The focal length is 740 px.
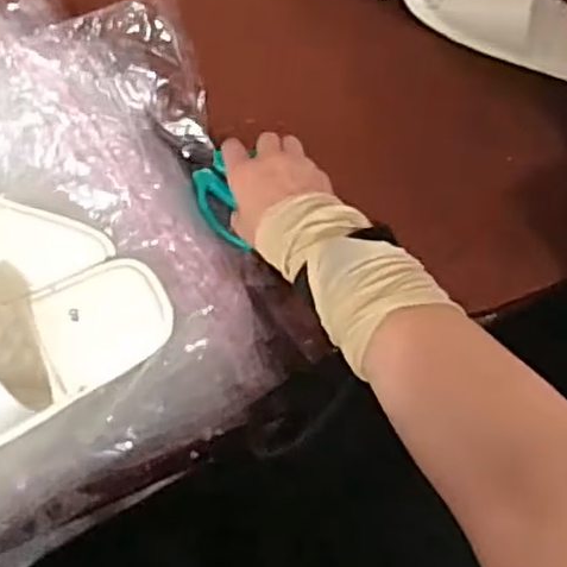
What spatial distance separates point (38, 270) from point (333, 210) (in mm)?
219

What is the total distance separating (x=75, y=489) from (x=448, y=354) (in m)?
0.28

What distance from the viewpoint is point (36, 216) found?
0.54 metres

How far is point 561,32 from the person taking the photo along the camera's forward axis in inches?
29.08

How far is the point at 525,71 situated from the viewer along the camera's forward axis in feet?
2.35

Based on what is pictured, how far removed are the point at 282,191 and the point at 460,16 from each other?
302 millimetres

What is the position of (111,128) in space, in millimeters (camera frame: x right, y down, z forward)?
(-137, -122, 571)

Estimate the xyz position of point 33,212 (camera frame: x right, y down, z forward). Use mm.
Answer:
(-190, -54, 542)

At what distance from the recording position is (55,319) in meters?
0.51

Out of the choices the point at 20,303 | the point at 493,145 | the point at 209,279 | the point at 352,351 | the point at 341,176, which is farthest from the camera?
the point at 493,145

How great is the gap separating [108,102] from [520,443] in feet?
1.26

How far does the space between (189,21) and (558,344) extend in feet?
1.82

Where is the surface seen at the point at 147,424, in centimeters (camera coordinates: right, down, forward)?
(-9.9, 10.2, 52.7)

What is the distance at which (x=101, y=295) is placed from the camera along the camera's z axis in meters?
0.53

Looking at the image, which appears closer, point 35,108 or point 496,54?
point 35,108

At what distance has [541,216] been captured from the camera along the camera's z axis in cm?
69.2

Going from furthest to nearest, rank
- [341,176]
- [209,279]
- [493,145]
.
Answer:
[493,145], [341,176], [209,279]

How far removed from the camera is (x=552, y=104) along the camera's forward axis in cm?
71.9

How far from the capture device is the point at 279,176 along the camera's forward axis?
53.3cm

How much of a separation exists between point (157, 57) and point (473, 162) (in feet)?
0.97

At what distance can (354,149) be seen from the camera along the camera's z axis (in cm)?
65.4

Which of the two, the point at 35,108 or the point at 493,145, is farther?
the point at 493,145
